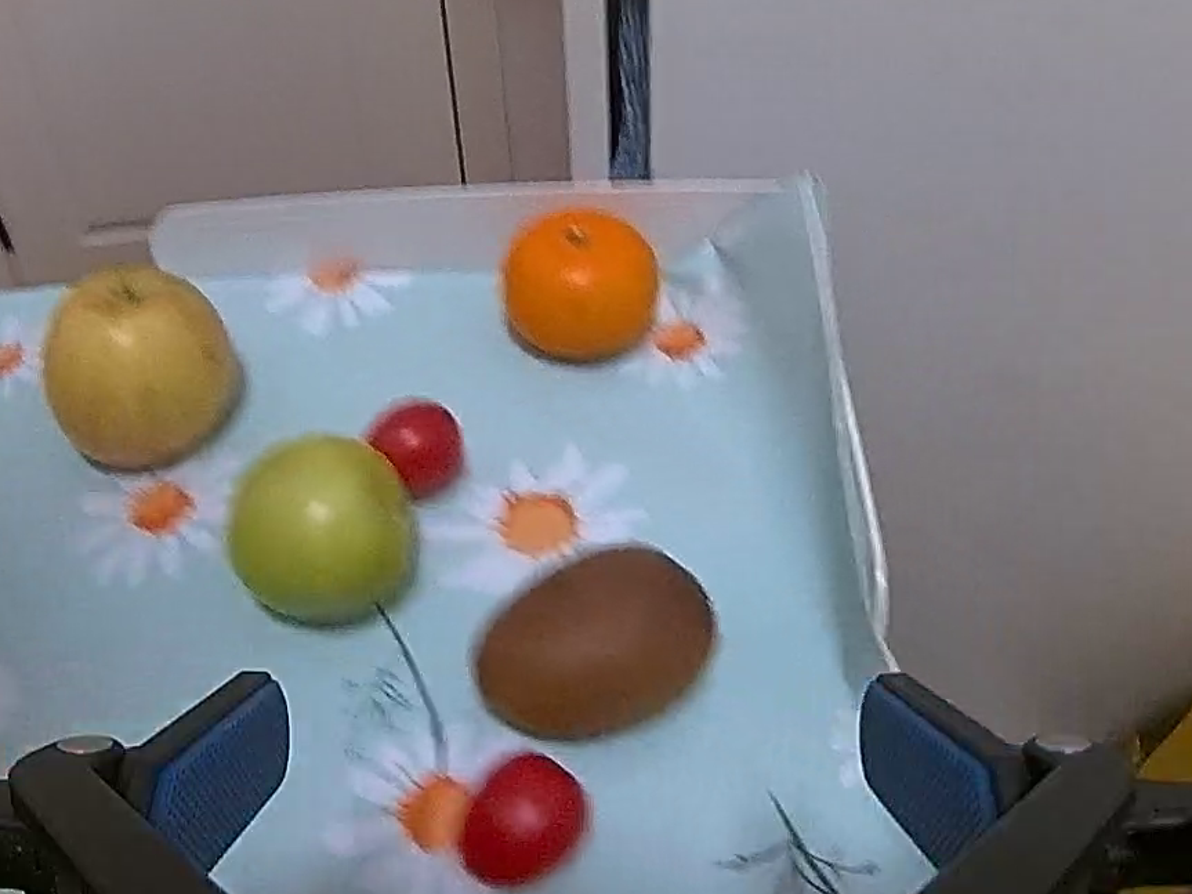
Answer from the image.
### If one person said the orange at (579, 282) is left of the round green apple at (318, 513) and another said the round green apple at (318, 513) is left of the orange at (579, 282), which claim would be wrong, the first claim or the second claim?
the first claim

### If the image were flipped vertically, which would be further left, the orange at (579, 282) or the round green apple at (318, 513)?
the round green apple

